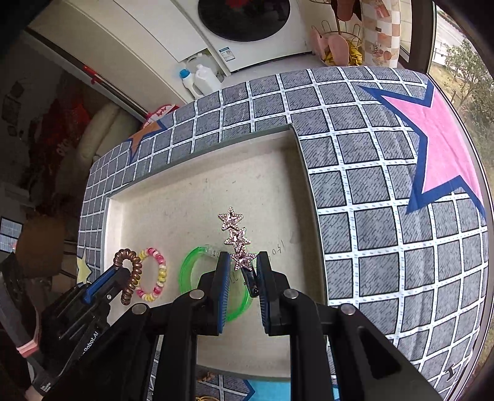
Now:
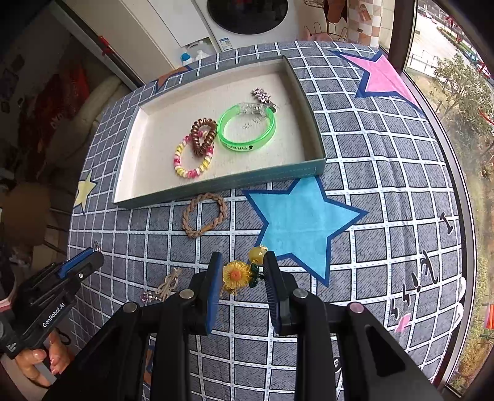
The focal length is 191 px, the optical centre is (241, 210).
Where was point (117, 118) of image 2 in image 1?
[99, 188]
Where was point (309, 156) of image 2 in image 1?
hidden
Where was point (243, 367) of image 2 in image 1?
out of view
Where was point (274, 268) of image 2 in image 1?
on the gripper
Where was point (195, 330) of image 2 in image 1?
on the gripper
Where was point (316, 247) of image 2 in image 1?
out of view
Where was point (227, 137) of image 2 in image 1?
hidden
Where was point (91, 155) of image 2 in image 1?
[83, 228]
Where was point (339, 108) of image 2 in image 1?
[377, 243]
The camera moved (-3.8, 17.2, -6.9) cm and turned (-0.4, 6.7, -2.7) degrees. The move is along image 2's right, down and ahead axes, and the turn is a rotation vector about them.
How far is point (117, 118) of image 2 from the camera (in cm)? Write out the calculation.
Same point in image 1: (99, 188)
Lens distortion: too large to triangulate
Depth by eye ≈ 37.8 cm
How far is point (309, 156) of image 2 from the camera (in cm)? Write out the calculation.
Same point in image 1: hidden, so can't triangulate
Depth by eye ≈ 20.2 cm
